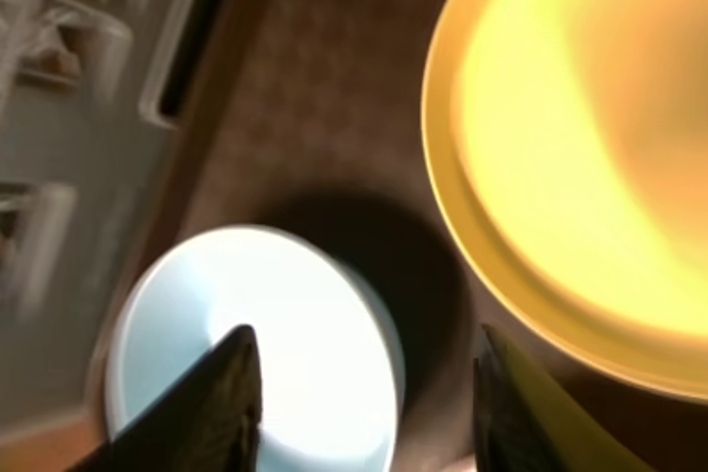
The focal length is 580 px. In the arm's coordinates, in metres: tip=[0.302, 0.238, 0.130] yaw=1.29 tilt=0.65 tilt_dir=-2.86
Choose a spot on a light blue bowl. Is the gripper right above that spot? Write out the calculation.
Light blue bowl: at (244, 275)
Spot straight below the gripper: (488, 295)
Error right in the image ≈ -0.108 m
Error up in the image ≈ 0.003 m
Image right, in the arm's axes = (cos(yaw), sin(yaw)) = (cos(1.29), sin(1.29)) = (0.277, 0.961)
Image up, in the arm's axes = (-sin(yaw), cos(yaw)) = (-0.961, 0.277)
Move = error right × image right + error up × image up = -0.108 × (0.277, 0.961) + 0.003 × (-0.961, 0.277) = (-0.033, -0.103) m
Goal = tip + move = (0.302, 0.238) + (-0.033, -0.103) = (0.269, 0.135) m
Length of the move = √((-0.033)² + (-0.103)²) = 0.108 m
Lined up (within 0.02 m)? 0.108 ≥ 0.02, so no
